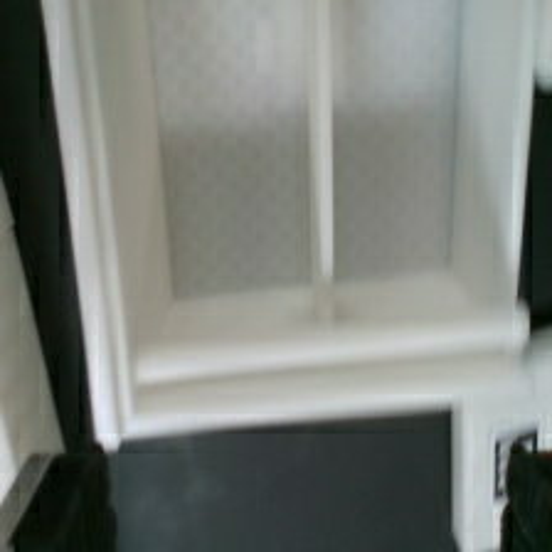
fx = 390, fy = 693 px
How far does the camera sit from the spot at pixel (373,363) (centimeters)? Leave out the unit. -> 12.4
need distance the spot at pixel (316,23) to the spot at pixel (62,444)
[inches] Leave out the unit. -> 6.2
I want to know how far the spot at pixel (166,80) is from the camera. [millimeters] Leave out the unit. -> 156
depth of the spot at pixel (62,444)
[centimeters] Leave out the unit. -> 18.5
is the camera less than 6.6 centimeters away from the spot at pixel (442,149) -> no
